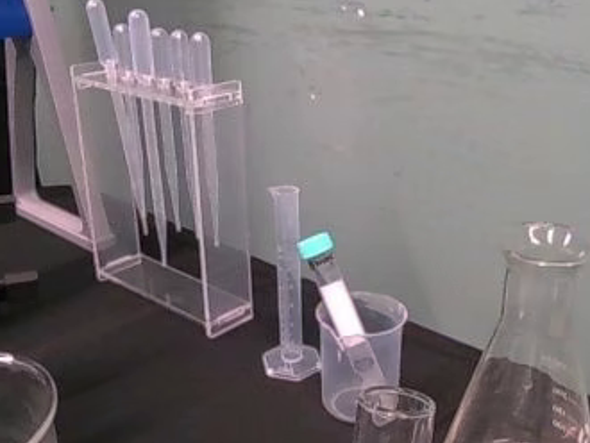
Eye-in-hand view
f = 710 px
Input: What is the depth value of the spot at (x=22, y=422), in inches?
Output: 11.6 inches
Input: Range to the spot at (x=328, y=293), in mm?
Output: 433 millimetres
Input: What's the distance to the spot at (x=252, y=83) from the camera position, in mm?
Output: 1012 millimetres
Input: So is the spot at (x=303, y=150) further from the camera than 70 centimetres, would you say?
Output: Yes
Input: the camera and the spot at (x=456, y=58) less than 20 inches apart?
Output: No
